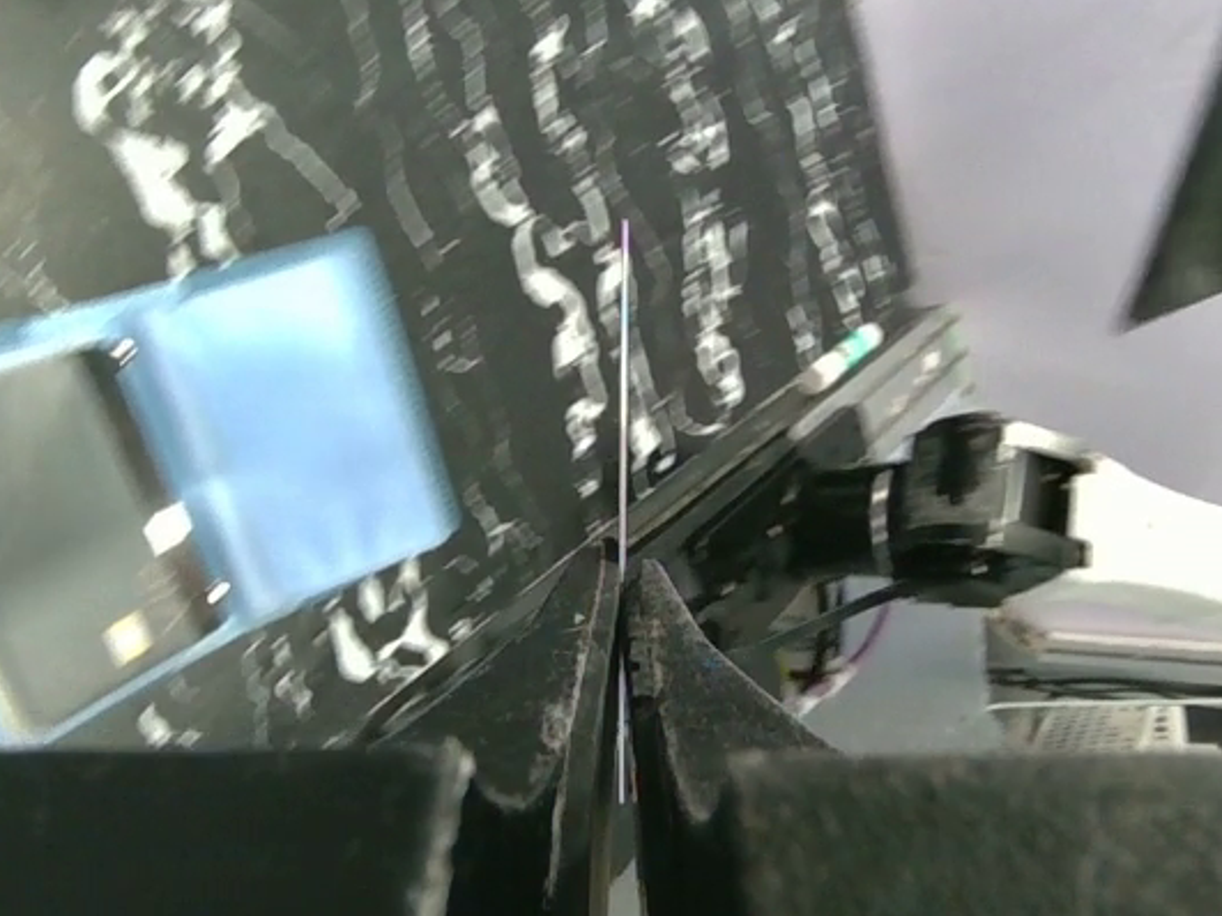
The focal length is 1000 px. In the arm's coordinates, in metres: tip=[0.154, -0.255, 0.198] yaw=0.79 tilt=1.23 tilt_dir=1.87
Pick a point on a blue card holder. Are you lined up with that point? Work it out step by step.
Blue card holder: at (100, 477)
Spot straight below the gripper: (71, 560)
Error right in the image: about 0.006 m
Error up in the image: about 0.023 m
Image right, in the arm's axes = (cos(yaw), sin(yaw)) = (cos(0.79), sin(0.79)) = (0.704, 0.710)
Image up, in the arm's axes = (-sin(yaw), cos(yaw)) = (-0.710, 0.704)
Move = error right * image right + error up * image up = 0.006 * (0.704, 0.710) + 0.023 * (-0.710, 0.704) = (-0.012, 0.020) m
New position = tip + move = (0.154, -0.255) + (-0.012, 0.020) = (0.142, -0.235) m
Distance to move = sqrt((-0.012)^2 + 0.020^2) = 0.023 m
Lined up (within 0.02 m)? 0.023 >= 0.02, so no
